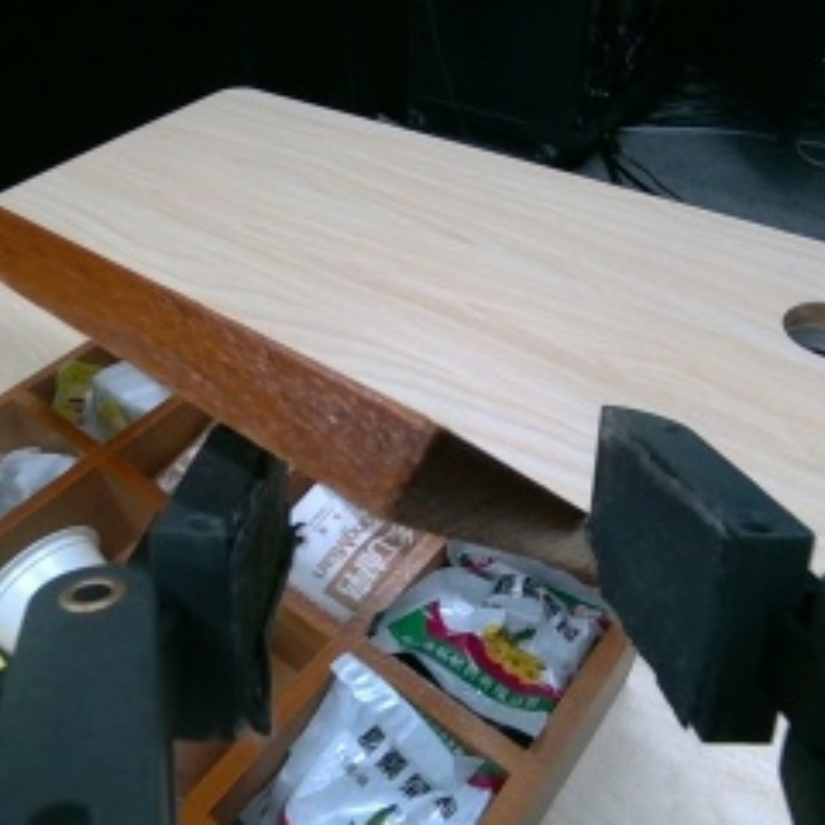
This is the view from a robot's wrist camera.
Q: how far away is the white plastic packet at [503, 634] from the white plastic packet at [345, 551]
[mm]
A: 61mm.
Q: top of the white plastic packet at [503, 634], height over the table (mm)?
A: 50mm.
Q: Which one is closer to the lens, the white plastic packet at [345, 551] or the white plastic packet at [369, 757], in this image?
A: The white plastic packet at [369, 757].
